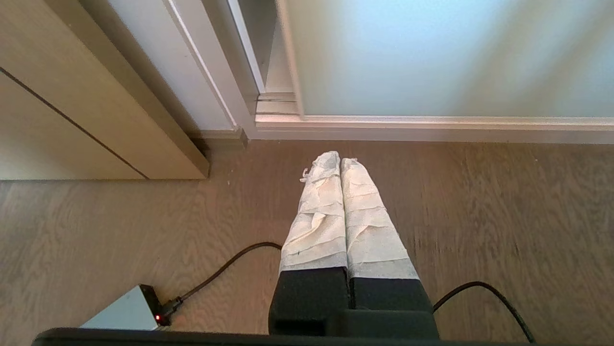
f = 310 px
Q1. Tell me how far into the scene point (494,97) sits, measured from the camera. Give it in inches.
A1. about 26.7 inches

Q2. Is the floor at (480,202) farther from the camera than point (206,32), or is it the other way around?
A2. the floor at (480,202)

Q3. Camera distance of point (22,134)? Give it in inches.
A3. about 24.0 inches

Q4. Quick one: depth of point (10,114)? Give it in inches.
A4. about 21.4 inches

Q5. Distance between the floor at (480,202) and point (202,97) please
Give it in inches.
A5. about 26.7 inches

